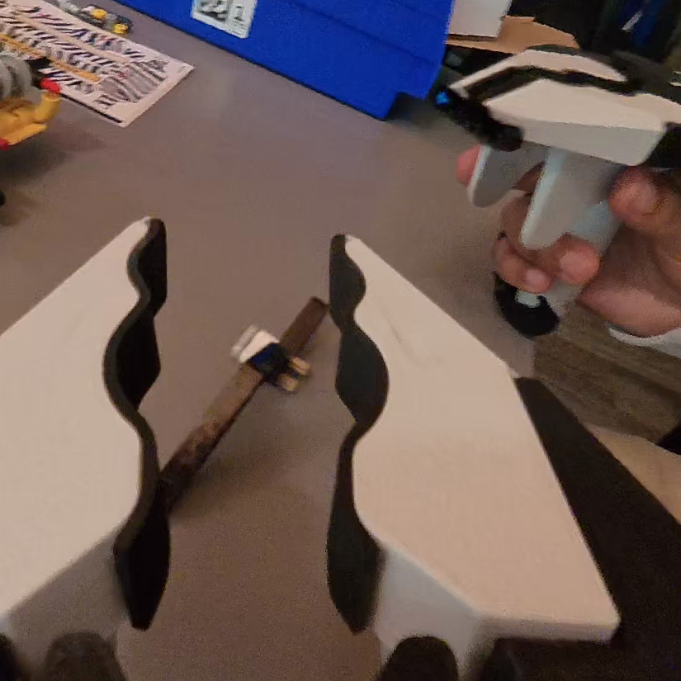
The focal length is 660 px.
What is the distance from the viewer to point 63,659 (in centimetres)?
5.8

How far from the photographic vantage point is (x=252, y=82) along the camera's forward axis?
0.433 meters

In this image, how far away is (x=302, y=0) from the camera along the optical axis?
0.421m

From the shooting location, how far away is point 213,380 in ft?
0.774

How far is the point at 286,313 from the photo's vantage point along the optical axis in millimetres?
279

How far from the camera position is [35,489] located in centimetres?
7.3

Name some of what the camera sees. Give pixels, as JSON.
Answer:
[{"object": "striped sticker sheet", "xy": [40, 43]}]

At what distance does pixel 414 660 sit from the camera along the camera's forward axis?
0.063 m

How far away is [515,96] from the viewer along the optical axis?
20.5 cm
